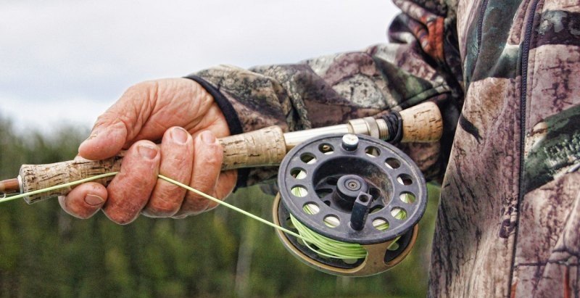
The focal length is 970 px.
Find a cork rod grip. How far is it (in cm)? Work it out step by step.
Location: (83, 167)
Edge pixels: (22, 180), (285, 143)
Span in pixels = sqrt((285 - 22)**2 + (180 - 143)**2) = 266 px
Physical span ~ 17.9 cm
Distance = focal length * physical span / span in pixels = 970 * 17.9 / 266 = 65.3 cm
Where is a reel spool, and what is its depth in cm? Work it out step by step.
Location: (349, 202)
Edge pixels: (278, 183), (417, 221)
Span in pixels = sqrt((417 - 278)**2 + (221 - 183)**2) = 144 px
Physical span ~ 9.0 cm
Distance = focal length * physical span / span in pixels = 970 * 9.0 / 144 = 60.6 cm
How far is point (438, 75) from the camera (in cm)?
69.5
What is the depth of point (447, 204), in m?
0.597
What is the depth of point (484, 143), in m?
0.556
